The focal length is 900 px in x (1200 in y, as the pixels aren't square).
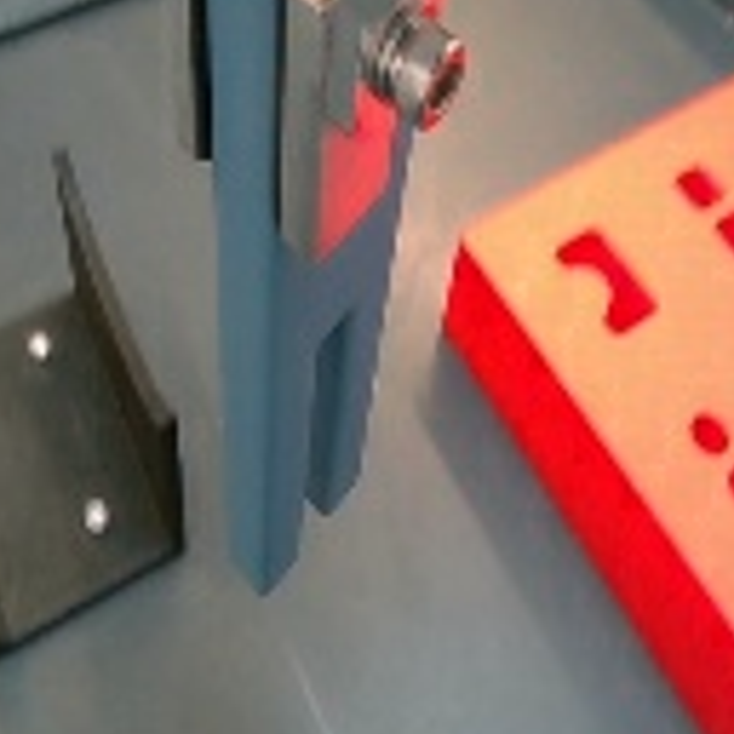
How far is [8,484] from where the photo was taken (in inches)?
14.61

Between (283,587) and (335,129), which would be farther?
(283,587)

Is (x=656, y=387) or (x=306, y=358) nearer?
(x=306, y=358)

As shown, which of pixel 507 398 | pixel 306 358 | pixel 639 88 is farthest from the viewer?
pixel 639 88

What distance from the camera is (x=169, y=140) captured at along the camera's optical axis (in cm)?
48.6

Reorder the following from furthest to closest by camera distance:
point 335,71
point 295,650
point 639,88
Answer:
point 639,88
point 295,650
point 335,71

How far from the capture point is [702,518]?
1.152ft

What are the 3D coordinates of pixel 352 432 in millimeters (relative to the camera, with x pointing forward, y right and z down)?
(240, -4, 13)

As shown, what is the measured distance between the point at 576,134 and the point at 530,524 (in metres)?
0.195

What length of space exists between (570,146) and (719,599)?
0.234m

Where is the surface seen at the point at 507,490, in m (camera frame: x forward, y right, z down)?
(0.407, 0.060, 0.040)

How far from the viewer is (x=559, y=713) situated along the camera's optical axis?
0.363 metres

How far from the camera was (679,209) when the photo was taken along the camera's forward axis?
42.5 cm

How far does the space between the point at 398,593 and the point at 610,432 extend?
0.317 feet

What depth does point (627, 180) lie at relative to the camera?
1.414 feet

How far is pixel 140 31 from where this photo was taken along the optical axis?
52.6 centimetres

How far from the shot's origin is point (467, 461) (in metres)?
0.411

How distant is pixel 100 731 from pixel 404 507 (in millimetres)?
145

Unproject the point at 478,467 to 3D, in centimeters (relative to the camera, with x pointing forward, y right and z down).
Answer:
(41.0, 4.8, 3.3)

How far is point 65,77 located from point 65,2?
46 millimetres

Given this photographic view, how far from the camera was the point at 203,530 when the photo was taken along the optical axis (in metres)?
0.380

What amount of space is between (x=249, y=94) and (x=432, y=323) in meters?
0.314

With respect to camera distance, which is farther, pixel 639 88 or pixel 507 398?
pixel 639 88
